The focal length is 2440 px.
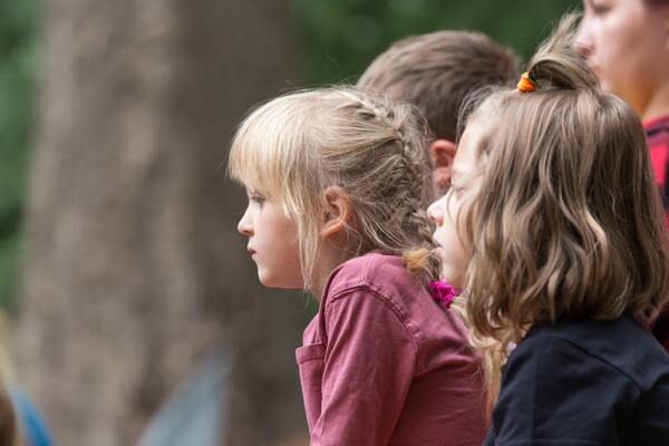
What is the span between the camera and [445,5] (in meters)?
24.4

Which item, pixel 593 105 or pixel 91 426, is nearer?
pixel 593 105

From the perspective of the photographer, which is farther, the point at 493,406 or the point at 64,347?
the point at 64,347

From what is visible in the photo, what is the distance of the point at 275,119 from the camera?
17.7 feet

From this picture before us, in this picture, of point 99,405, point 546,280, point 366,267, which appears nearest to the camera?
point 546,280

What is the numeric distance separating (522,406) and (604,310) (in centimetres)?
25

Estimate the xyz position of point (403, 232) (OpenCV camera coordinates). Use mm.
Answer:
(148, 20, 5250)

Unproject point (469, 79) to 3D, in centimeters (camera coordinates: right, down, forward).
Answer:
(40, -42, 715)

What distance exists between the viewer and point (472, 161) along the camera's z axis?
4.63 meters

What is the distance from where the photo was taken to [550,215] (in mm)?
4211

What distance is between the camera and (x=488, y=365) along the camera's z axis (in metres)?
4.80

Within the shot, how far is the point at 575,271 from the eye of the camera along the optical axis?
4.14m

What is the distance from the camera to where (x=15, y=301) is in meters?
24.8

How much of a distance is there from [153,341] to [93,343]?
24.4 inches

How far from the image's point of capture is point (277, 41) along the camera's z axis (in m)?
18.7

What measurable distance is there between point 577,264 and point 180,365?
1303 centimetres

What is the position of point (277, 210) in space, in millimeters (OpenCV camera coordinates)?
(-123, -28, 5242)

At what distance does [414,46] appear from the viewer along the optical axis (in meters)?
7.33

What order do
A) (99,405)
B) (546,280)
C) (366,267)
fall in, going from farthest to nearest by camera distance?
(99,405) → (366,267) → (546,280)

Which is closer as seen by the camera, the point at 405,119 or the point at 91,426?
the point at 405,119

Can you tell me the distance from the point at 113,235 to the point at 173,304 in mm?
778

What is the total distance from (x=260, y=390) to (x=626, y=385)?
13551 mm

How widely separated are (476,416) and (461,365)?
0.11 metres
